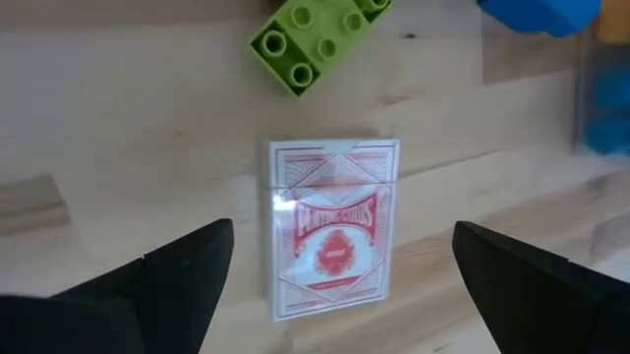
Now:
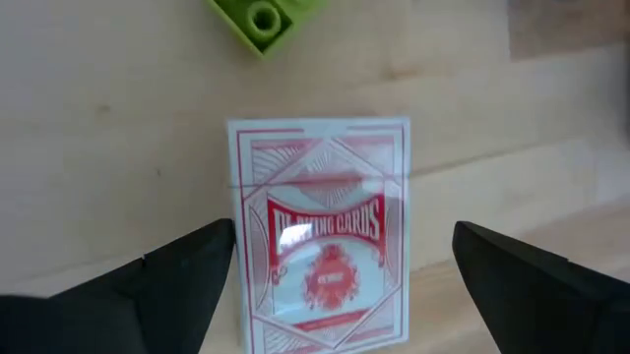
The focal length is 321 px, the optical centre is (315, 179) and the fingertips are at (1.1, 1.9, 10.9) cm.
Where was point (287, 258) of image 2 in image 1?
[306, 238]
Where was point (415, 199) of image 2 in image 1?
[403, 194]
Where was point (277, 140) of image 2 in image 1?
[303, 155]
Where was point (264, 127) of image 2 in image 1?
[295, 146]
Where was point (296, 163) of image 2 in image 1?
[316, 172]
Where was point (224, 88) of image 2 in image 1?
[265, 116]
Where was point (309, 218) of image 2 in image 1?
[322, 211]
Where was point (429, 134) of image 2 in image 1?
[416, 144]
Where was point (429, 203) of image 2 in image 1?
[413, 197]
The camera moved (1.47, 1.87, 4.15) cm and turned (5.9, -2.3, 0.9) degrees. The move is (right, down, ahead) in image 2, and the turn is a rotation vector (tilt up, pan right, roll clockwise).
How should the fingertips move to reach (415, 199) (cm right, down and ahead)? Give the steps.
Same point in image 1: (403, 194)
Lens distortion: small
With the camera's turn undone = (403, 194) rotated by (-5.9, 2.3, -0.9) degrees = (418, 226)
Disparity in y = 226 - 199 = 27 px
Pixels from centre = 226 - 179 = 47 px
Depth = (focal length * move down - pixels from centre * move ahead) / disparity = (321 * 1.87 - 47 * 4.15) / 27 = (600.27 - 195.05) / 27 = 405.22 / 27 = 15.0 cm
Right of the camera = (x - centre x) * depth / focal length = (415 - 315) * 15.0 / 321 = 4.7 cm
Down from the camera = (y - centre y) * depth / focal length = (199 - 179) * 15.0 / 321 = 0.9 cm
Offset = (right, down, depth) - fingertips = (4.7, 0.9, 15.0) - (1.1, 1.9, 10.9) = (3.6, -1.0, 4.1) cm
Between the fingers? no
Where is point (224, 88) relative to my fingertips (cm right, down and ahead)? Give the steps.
Same point in image 1: (265, 116)
Lens distortion: small
With the camera's turn undone = (265, 116) rotated by (-5.9, 2.3, -0.9) degrees = (278, 151)
Disparity in y = 151 - 88 = 63 px
Pixels from centre = 151 - 179 = -28 px
Depth = (focal length * move down - pixels from centre * move ahead) / disparity = (321 * 1.87 - (-28) * 4.15) / 63 = (600.27 - (-116.2)) / 63 = 716.47 / 63 = 11.4 cm
Right of the camera = (x - centre x) * depth / focal length = (224 - 315) * 11.4 / 321 = -3.2 cm
Down from the camera = (y - centre y) * depth / focal length = (88 - 179) * 11.4 / 321 = -3.2 cm
Offset = (right, down, depth) - fingertips = (-3.2, -3.2, 11.4) - (1.1, 1.9, 10.9) = (-4.3, -5.1, 0.5) cm
Between the fingers? no
